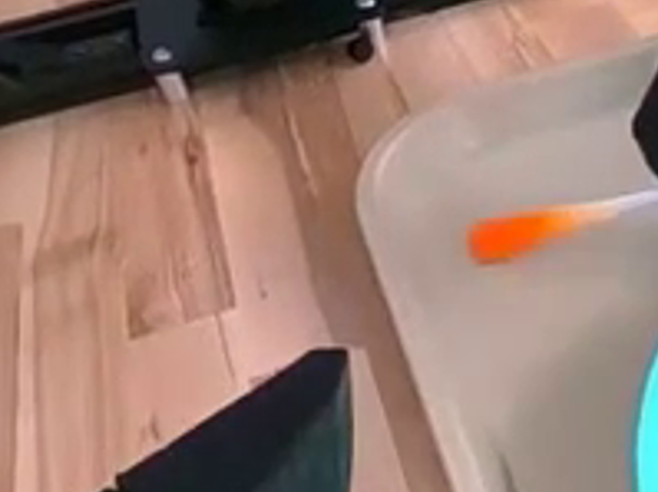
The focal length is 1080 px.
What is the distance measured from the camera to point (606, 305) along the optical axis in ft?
1.30

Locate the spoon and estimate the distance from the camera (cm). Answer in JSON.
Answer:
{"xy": [600, 219], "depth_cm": 42.9}

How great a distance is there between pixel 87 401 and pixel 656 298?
8.50 inches

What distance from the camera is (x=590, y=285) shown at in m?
0.41

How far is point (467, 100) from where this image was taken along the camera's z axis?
0.47m

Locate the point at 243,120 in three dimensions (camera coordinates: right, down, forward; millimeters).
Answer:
(-39, -61, 528)

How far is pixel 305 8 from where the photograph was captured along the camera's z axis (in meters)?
0.55

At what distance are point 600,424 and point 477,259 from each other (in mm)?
93

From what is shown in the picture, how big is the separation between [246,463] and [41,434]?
1.148ft

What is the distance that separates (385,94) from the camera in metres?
0.52

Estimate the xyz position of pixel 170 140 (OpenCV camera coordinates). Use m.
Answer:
(-0.074, -0.051, 0.528)

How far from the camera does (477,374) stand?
386 millimetres

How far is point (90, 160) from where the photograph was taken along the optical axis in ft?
1.74

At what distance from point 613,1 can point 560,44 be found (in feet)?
0.15

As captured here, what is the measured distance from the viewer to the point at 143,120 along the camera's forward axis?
1.785ft
